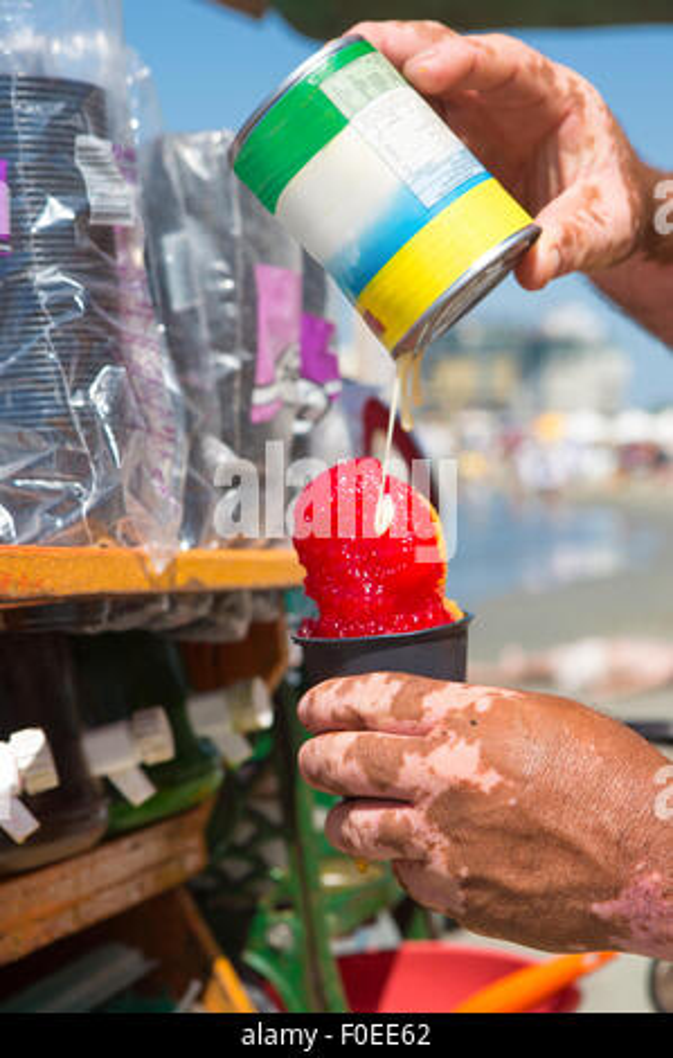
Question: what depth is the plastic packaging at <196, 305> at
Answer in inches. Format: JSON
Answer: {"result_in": 36.5}

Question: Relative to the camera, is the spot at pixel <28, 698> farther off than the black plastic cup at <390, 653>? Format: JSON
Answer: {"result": true}

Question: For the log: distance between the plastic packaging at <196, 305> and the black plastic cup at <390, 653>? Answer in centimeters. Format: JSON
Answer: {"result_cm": 29.3}

